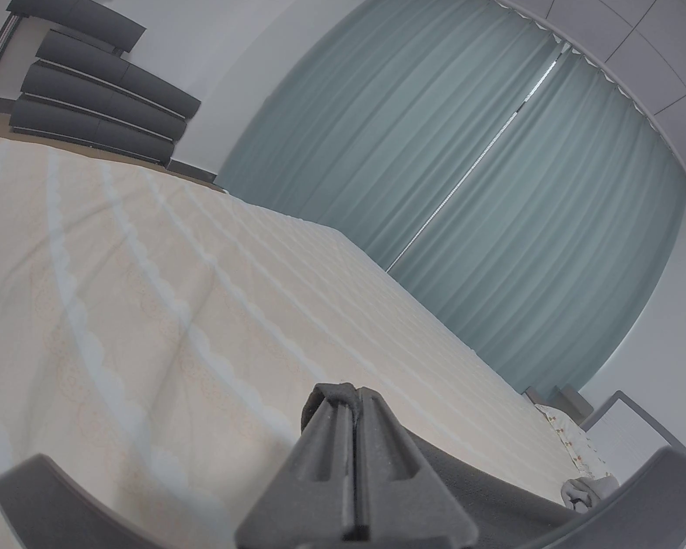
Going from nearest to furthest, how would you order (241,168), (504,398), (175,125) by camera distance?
(504,398)
(175,125)
(241,168)

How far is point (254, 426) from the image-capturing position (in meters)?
0.127

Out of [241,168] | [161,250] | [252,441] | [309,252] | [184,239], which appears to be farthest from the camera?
[241,168]

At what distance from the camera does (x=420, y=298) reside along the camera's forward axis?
52.28 inches

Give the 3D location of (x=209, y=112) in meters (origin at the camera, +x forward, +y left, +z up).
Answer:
(1.333, 1.007, 1.201)

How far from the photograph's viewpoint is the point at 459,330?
1.276 meters

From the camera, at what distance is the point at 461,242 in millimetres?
1239

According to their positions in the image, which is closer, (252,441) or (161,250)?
(252,441)

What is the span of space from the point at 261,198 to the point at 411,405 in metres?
1.712

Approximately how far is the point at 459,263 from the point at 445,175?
0.541m

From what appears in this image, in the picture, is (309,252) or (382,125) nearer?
(309,252)

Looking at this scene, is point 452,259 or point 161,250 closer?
point 161,250

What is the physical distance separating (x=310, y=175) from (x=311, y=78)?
82.0 cm

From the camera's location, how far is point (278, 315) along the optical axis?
0.249 meters

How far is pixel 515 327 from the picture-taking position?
117.5 cm

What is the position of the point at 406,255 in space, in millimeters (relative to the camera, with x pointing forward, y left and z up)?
(1335, -383, 113)

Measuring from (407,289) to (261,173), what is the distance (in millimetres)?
1372

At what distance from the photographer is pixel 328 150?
1.431m

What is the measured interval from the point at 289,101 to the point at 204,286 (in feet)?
6.195

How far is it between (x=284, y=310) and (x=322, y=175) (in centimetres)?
139.1

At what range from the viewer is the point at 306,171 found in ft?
4.903

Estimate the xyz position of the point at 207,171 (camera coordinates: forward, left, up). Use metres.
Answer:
(1.746, 1.210, 0.909)

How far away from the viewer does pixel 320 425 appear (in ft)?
0.217
